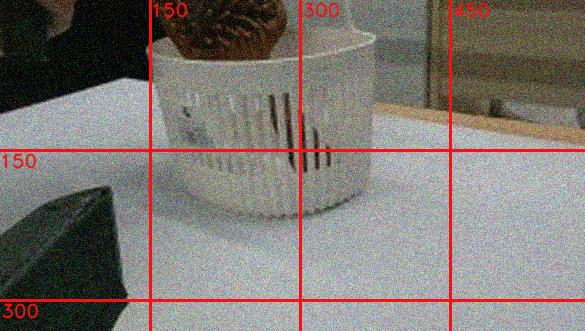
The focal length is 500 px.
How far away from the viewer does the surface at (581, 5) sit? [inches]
about 48.2 inches
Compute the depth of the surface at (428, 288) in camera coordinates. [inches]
about 9.6 inches
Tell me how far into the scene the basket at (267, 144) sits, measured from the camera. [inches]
about 11.6 inches
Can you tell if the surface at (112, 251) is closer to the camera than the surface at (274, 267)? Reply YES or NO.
YES
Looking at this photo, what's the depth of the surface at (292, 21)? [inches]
about 67.7 inches
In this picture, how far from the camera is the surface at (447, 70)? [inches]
about 59.5 inches
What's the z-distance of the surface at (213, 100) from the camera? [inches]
about 11.4 inches
